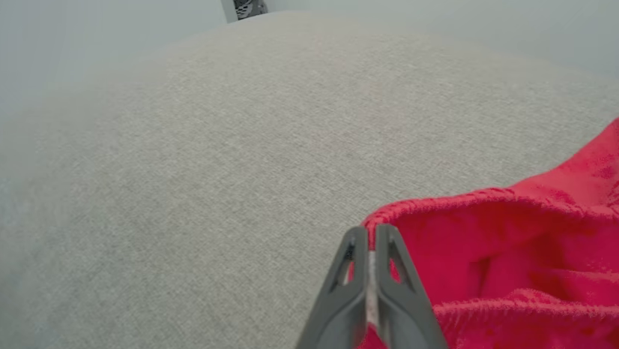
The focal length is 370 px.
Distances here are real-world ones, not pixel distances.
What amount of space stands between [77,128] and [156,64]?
130 mm

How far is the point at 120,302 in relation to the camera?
206 millimetres

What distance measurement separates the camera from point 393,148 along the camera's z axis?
0.811ft

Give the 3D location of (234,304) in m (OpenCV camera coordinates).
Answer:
(-0.037, 0.064, 0.183)

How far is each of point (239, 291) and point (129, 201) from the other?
120mm

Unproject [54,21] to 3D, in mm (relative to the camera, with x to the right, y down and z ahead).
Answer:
(-459, -275, 737)

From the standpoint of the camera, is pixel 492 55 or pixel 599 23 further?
pixel 599 23

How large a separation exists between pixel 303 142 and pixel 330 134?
20 millimetres

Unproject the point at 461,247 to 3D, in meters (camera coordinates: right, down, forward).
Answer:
(0.064, 0.031, 0.148)

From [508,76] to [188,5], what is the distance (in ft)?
2.452

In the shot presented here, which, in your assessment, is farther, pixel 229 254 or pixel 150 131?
pixel 150 131

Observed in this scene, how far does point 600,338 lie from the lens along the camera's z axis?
0.417 feet

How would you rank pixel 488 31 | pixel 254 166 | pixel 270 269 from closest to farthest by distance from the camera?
1. pixel 270 269
2. pixel 254 166
3. pixel 488 31

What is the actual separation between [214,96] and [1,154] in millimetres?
199

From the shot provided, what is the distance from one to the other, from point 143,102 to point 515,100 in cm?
32.6

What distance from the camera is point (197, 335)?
6.97 inches

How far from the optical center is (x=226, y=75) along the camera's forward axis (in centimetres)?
38.3

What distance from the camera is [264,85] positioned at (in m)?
0.349

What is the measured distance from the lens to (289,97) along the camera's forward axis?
325 mm

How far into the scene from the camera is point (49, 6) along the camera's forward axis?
2.373 ft

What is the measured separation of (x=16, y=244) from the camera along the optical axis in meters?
0.270

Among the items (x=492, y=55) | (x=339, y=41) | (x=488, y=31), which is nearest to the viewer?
(x=492, y=55)

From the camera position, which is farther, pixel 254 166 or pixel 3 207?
pixel 3 207
